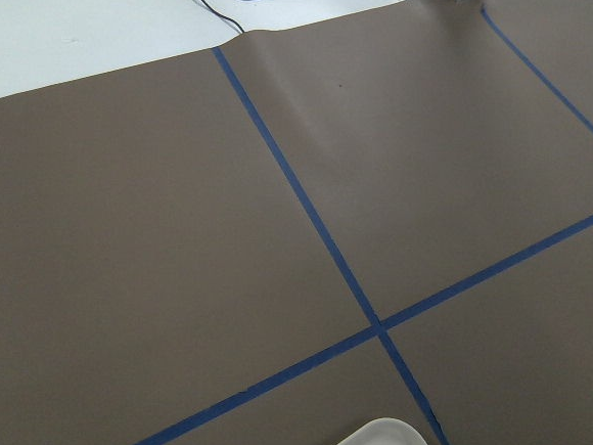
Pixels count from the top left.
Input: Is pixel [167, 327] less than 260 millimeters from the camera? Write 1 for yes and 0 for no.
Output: 0
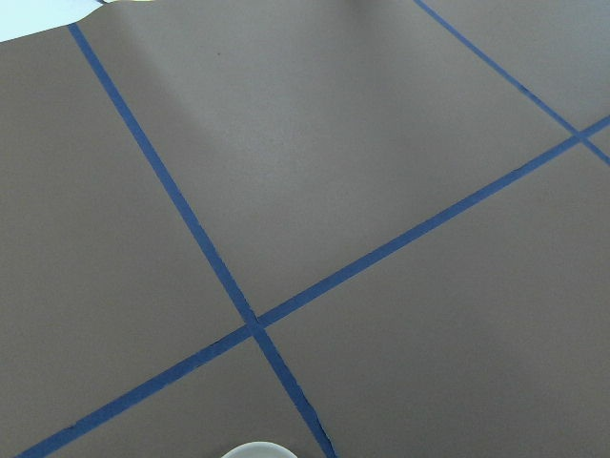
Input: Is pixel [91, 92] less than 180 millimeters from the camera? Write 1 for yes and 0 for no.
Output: 0
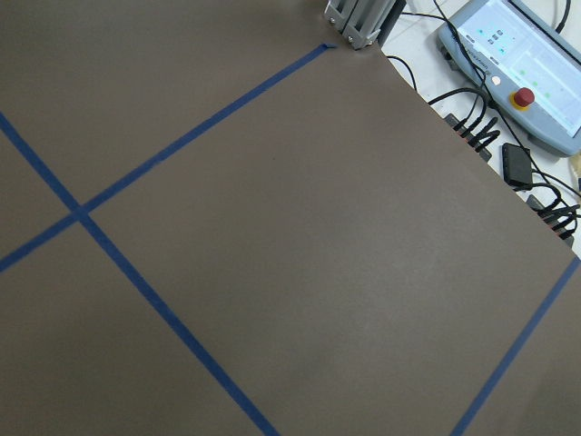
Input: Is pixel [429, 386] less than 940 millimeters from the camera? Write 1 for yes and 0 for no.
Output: 1
